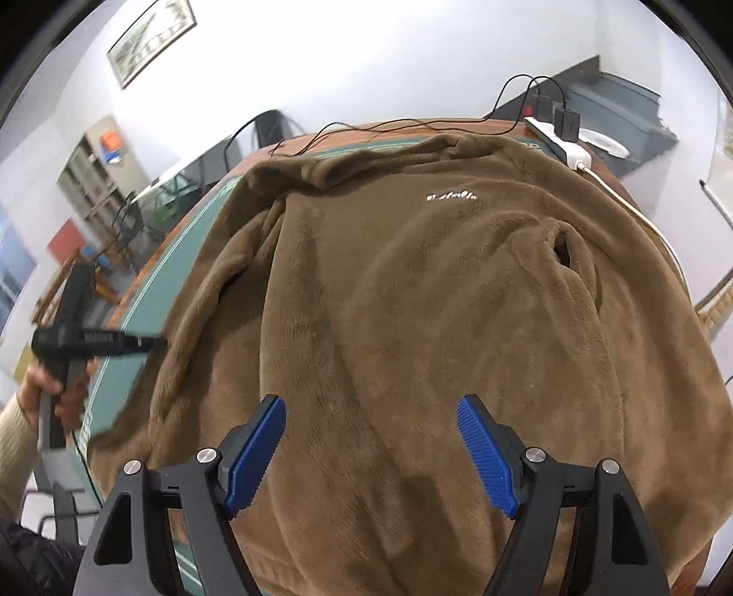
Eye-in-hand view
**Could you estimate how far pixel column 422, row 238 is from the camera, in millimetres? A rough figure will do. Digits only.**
260

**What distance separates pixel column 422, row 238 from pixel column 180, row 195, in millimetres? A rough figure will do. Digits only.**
2728

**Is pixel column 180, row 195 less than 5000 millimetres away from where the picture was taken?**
yep

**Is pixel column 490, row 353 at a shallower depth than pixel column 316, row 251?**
yep

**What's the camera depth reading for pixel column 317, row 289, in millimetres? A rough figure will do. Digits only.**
245

